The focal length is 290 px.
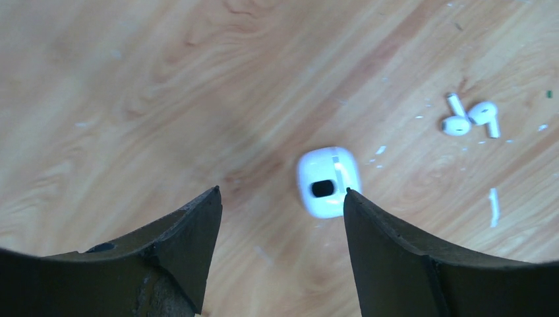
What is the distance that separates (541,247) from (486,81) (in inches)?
5.86

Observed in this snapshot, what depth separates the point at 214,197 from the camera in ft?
0.45

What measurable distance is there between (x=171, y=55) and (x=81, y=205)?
0.494 ft

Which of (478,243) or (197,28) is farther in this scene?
(478,243)

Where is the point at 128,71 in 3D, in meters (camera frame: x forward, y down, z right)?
(0.222, -0.070, -0.123)

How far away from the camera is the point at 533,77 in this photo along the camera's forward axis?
21.3 cm

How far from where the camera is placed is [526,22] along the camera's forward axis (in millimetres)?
207

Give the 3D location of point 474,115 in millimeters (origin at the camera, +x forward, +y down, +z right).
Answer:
(213, -34, 143)

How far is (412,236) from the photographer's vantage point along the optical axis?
8.9 centimetres

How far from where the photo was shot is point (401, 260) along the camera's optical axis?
80 mm

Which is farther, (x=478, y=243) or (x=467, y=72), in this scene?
(x=478, y=243)

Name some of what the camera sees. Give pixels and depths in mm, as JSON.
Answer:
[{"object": "white charging case", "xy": [327, 181], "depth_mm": 208}]

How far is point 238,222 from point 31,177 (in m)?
0.18

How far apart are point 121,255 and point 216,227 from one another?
0.260 feet

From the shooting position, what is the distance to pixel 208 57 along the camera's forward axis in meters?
0.22

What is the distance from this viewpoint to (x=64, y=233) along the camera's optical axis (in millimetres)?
249

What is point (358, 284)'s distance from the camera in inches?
4.77

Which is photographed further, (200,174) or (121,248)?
(200,174)
